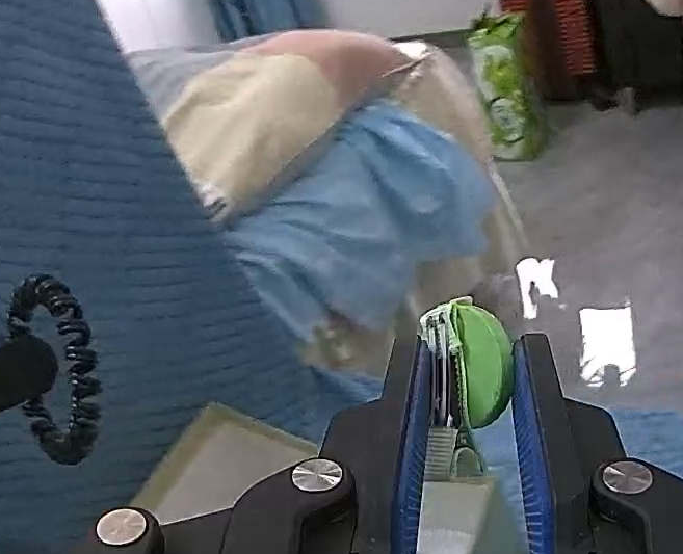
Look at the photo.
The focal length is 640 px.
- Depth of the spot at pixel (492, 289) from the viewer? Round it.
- The spot at pixel (492, 289) sits about 128 cm away.
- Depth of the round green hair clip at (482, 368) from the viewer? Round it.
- The round green hair clip at (482, 368) sits about 11 cm away.
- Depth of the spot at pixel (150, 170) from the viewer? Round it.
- The spot at pixel (150, 170) sits about 48 cm away.
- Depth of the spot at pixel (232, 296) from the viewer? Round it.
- The spot at pixel (232, 296) sits about 55 cm away.
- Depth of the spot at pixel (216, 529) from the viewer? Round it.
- The spot at pixel (216, 529) sits about 8 cm away.
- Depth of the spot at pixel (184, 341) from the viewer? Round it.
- The spot at pixel (184, 341) sits about 50 cm away.
